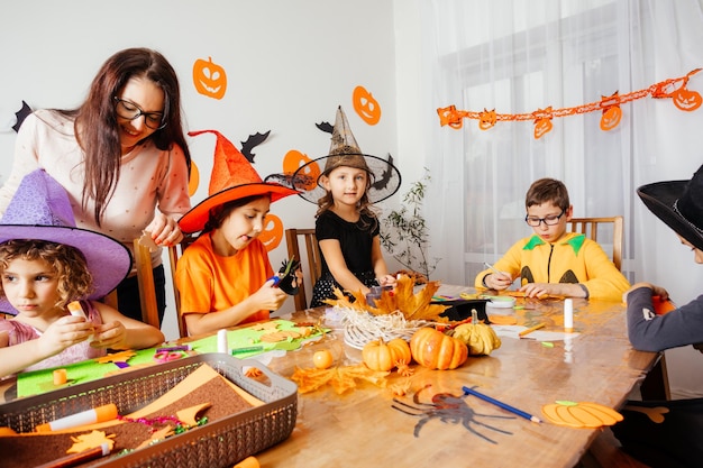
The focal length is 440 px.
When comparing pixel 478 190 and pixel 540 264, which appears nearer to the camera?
pixel 540 264

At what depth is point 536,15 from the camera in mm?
2738

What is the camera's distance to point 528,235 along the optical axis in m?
2.81

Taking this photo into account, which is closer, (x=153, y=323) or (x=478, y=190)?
(x=153, y=323)

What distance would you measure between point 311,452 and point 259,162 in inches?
92.4

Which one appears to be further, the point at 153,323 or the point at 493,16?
the point at 493,16

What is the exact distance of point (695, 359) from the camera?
2.30 meters

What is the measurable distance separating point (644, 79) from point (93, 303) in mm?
2712

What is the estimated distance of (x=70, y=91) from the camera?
2.05 m

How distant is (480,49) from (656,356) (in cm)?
257

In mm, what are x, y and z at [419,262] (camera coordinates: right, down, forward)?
(543, 224, 3510)

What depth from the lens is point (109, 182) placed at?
1.32 meters

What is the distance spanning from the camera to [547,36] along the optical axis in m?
2.66

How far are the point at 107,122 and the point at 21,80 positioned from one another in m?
1.06

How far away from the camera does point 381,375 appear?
0.82m

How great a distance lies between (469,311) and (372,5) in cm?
310

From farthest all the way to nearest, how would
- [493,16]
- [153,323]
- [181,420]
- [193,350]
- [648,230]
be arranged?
[493,16] > [648,230] > [153,323] > [193,350] > [181,420]

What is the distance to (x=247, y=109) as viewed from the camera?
2686 mm

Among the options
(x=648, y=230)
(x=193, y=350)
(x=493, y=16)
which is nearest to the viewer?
(x=193, y=350)

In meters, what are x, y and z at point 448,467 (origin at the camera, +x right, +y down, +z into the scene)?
(0.12, 0.28, 0.52)

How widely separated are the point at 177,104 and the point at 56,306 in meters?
0.66

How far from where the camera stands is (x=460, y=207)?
10.3 ft

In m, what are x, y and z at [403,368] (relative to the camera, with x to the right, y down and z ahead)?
(0.10, 0.26, 0.85)
